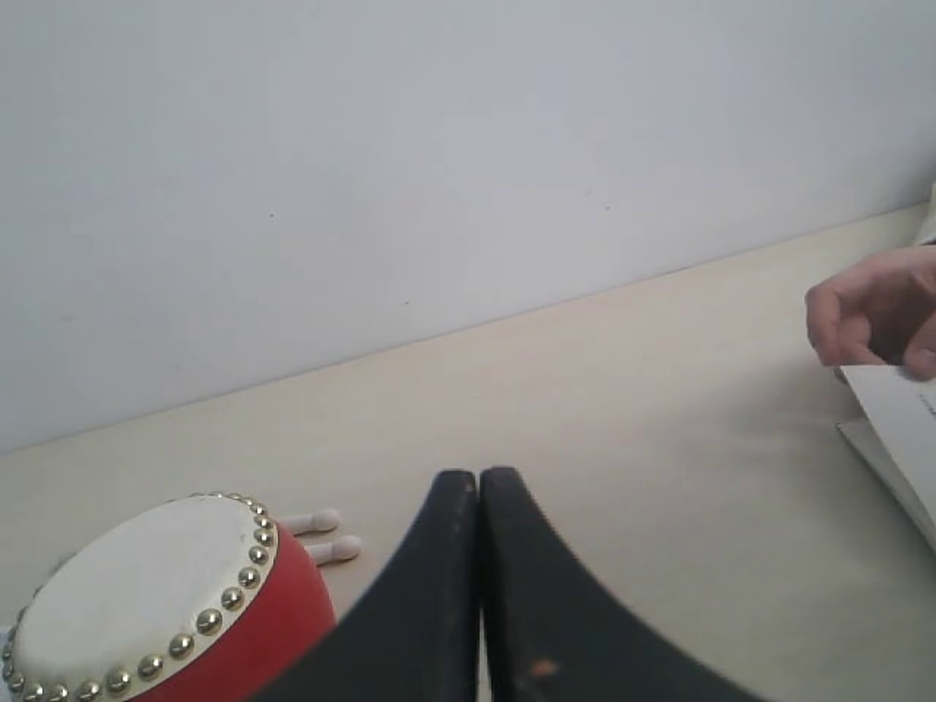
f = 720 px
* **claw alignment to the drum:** left 10cm, then down 13cm
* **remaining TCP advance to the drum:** 13cm
